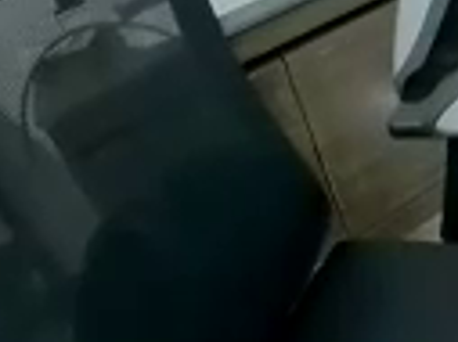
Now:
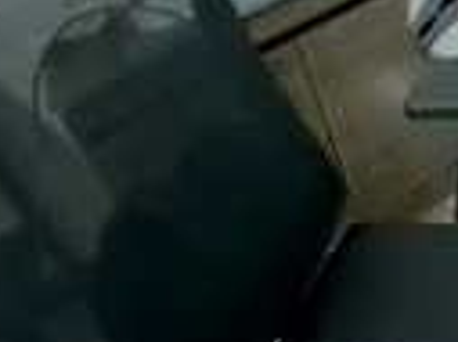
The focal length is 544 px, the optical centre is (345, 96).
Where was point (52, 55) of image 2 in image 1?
[41, 70]
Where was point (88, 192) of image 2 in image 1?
[75, 208]
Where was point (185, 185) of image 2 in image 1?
[171, 203]
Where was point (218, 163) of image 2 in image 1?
[203, 181]
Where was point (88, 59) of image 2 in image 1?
[77, 74]
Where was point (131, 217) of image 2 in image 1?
[116, 235]
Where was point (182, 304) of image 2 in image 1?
[167, 322]
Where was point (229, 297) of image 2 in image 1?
[214, 314]
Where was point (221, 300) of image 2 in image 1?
[207, 318]
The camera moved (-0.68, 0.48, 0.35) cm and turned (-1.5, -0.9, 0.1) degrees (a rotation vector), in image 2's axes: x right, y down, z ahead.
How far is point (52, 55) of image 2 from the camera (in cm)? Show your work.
Match in image 1: (41, 70)
Lens distortion: too large to triangulate
Estimated depth: about 47.3 cm
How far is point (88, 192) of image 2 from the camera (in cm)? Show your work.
Match in image 1: (75, 208)
Lens distortion: too large to triangulate
Estimated depth: about 47.4 cm
